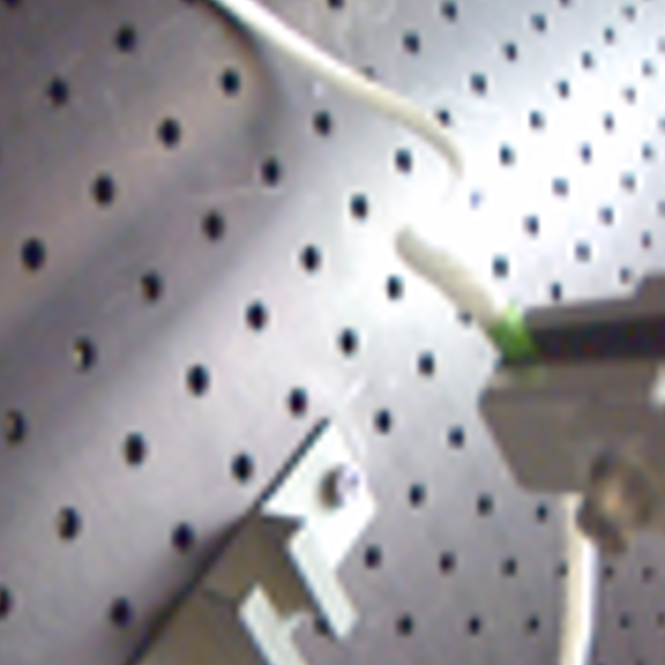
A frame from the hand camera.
<question>I need the actual distance from the spot at pixel (325,183) to the fixture at pixel (257,623), not the on-screen one.
Options: 214mm | 414mm | 111mm</question>
<answer>111mm</answer>
<question>I need to know if the spot at pixel (168,145) is closer than 500mm to the camera.
Options: Yes | No</question>
<answer>Yes</answer>
<question>The spot at pixel (33,168) is how far from the camera?
Options: 816mm | 1640mm | 202mm | 406mm</question>
<answer>202mm</answer>
<question>Which object, the fixture at pixel (257,623) or the spot at pixel (459,601), has more distance to the camera?
Options: the fixture at pixel (257,623) | the spot at pixel (459,601)</question>
<answer>the spot at pixel (459,601)</answer>
<question>What is the Euclidean distance between the spot at pixel (33,168) and the spot at pixel (481,190)?
Options: 168mm | 51mm | 28mm | 93mm</question>
<answer>168mm</answer>
<question>How much farther from the viewer is the spot at pixel (631,26) than the spot at pixel (481,190)?
Options: 67mm | 108mm | 174mm | 41mm</question>
<answer>67mm</answer>
<question>What's the as-the-crow-flies distance from the spot at pixel (63,661) to the spot at pixel (168,145)?
Options: 964mm | 475mm | 115mm | 234mm</question>
<answer>115mm</answer>
